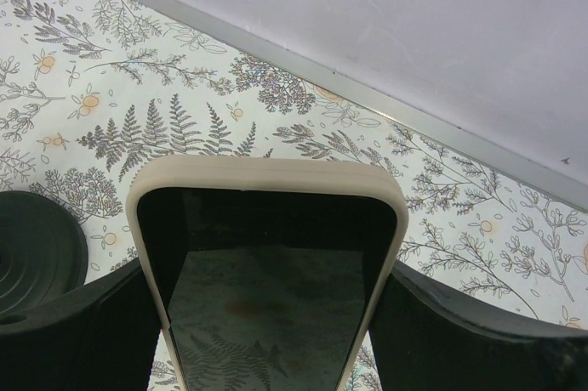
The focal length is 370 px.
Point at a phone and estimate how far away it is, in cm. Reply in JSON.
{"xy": [270, 234], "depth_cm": 9.0}
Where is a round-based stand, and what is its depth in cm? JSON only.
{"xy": [12, 223], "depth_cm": 25.7}
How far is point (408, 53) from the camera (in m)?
0.285
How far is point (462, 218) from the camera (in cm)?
28.9
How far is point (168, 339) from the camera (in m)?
0.101
